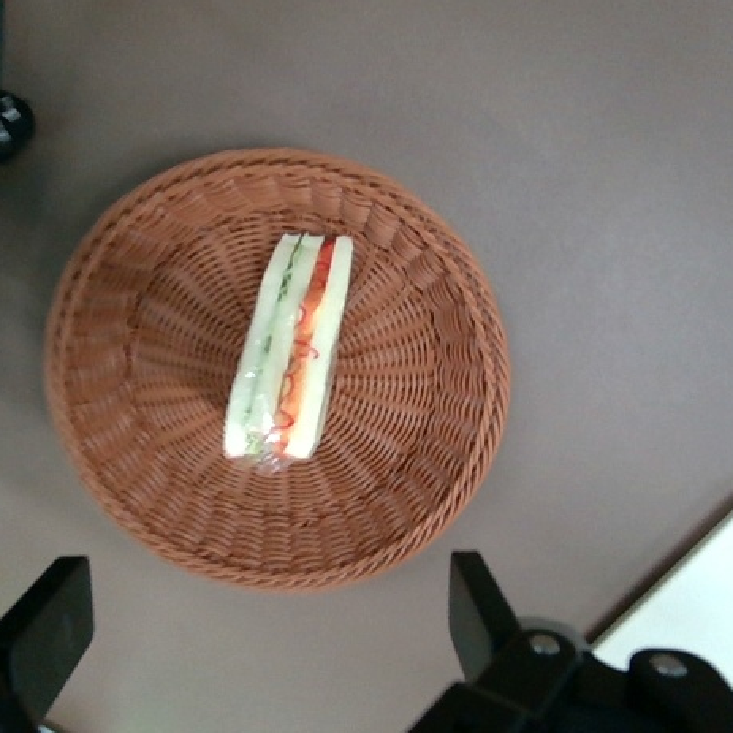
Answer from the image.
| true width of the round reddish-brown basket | 11 inches |
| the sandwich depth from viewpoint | 14 inches |
